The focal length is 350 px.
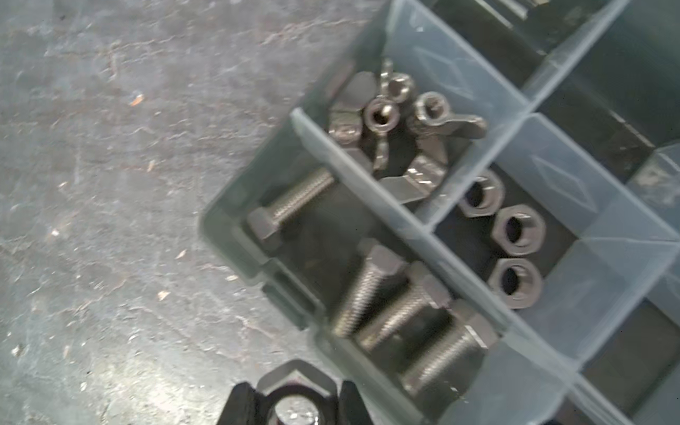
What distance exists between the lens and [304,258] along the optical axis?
200mm

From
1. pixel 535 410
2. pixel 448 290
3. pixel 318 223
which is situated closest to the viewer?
pixel 535 410

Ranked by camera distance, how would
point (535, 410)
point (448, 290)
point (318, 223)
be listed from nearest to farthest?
point (535, 410) → point (448, 290) → point (318, 223)

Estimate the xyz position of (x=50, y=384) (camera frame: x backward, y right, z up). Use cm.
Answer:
(-18.9, -17.1, -9.5)

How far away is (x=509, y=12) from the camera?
20.7cm

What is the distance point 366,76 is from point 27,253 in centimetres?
22.4

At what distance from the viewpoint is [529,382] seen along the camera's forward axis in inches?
6.27

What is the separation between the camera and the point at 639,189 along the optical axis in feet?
0.64

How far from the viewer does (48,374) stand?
19.0 cm

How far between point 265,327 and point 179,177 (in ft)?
0.32

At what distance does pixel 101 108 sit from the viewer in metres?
0.20

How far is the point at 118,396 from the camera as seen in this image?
0.19 m

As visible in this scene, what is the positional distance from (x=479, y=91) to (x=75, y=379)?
0.26 metres

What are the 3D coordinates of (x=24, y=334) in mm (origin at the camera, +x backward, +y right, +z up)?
(-190, -190, -69)

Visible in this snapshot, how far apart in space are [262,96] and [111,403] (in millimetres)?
190

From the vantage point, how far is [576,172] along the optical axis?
0.16 metres

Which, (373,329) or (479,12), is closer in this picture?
(373,329)

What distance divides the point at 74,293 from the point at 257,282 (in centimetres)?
13.0

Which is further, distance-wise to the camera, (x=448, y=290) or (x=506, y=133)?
(x=448, y=290)

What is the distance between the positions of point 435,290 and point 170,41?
204mm

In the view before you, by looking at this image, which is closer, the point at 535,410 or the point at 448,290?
the point at 535,410

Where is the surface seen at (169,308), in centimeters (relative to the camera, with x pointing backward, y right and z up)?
(-19.6, -10.0, -5.2)

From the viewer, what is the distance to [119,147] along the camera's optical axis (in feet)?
0.66
